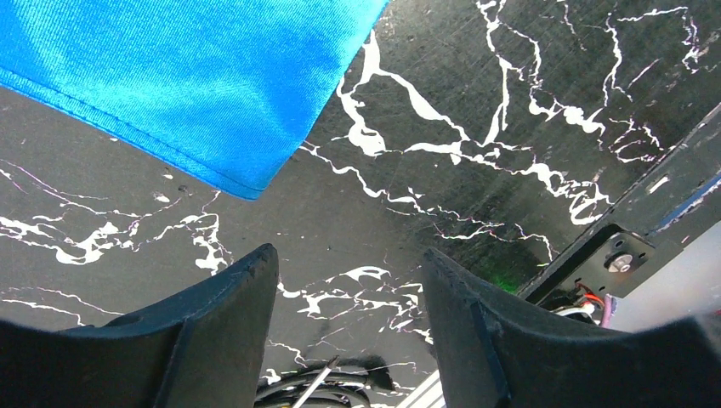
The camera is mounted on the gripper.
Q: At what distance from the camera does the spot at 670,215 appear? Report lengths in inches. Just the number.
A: 10.8
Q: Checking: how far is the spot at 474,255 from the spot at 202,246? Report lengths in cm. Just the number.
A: 16.3
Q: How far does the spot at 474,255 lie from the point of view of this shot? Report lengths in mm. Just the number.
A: 238
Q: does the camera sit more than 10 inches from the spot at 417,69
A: No
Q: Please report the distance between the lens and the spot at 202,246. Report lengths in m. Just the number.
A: 0.176
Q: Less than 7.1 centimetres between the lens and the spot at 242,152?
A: No
